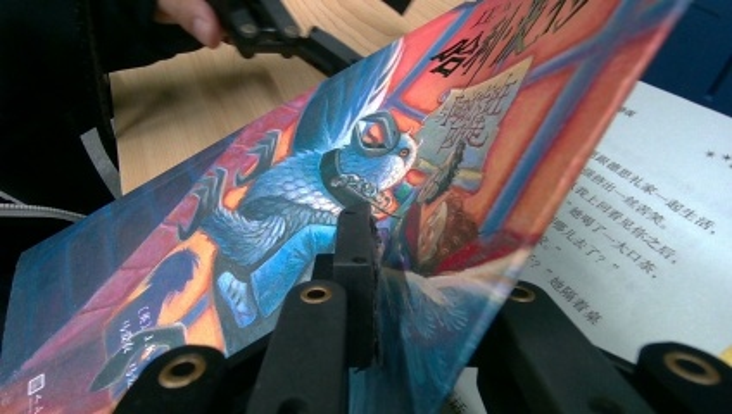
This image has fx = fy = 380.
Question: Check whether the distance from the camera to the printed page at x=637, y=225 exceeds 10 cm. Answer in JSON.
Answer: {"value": true}

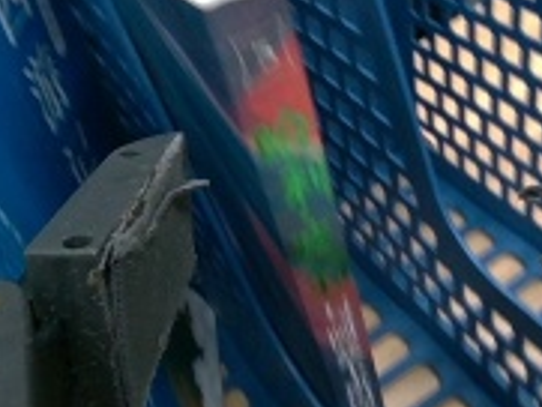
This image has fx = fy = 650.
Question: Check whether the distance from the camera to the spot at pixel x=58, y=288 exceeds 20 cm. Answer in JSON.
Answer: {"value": false}

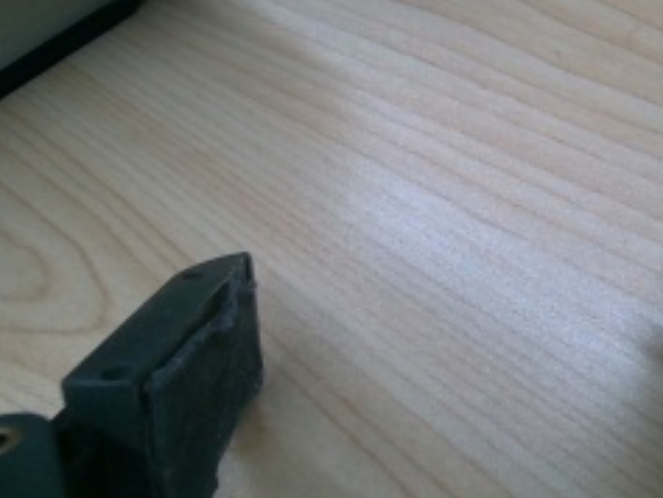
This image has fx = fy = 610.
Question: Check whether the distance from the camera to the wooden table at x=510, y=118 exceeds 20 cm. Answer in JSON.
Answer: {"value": false}

